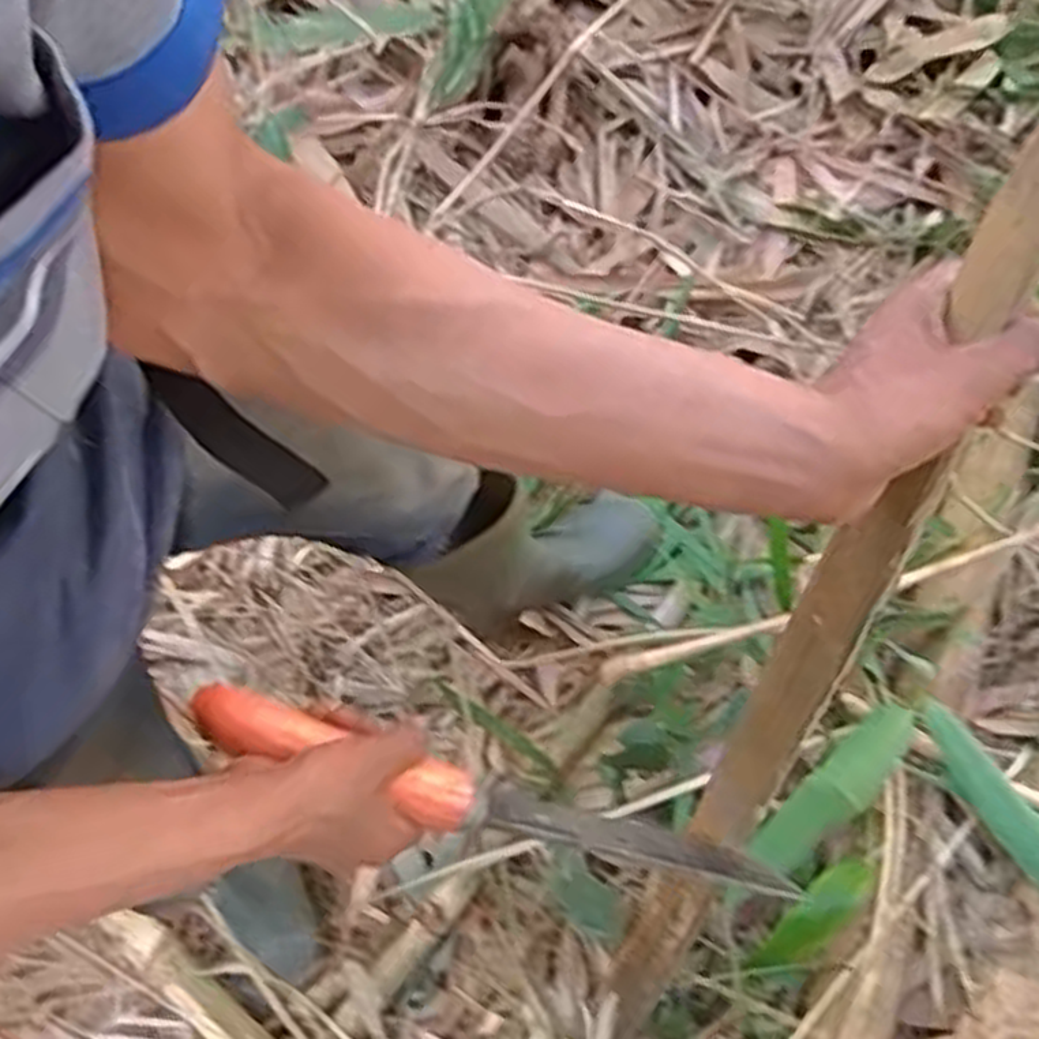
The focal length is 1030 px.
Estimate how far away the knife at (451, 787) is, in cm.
57.9
